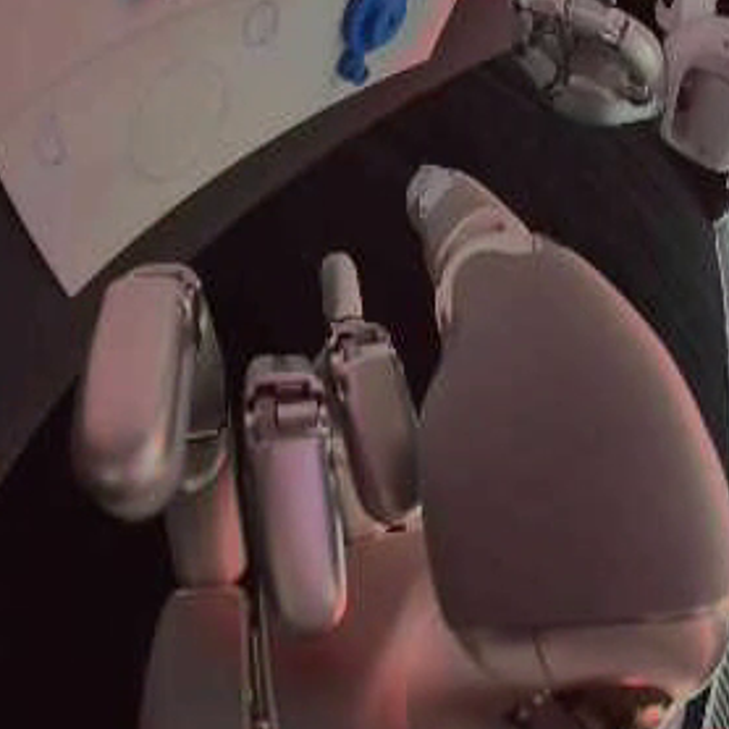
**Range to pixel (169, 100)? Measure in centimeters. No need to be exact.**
15 cm.

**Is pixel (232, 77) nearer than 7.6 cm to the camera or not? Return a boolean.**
False

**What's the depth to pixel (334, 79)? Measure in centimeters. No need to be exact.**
25 cm.

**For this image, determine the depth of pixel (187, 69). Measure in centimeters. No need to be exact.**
15 cm.

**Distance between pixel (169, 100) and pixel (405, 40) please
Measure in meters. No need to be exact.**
0.24 m.

